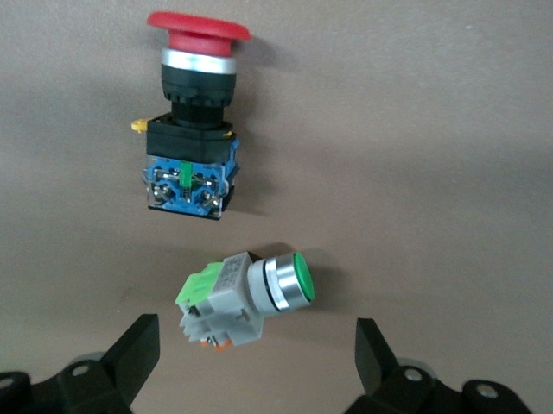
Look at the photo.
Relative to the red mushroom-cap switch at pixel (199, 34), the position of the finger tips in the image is lower.
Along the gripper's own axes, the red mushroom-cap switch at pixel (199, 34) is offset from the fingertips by 18 mm left, 128 mm up and 36 mm back.
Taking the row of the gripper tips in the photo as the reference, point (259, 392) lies below it.
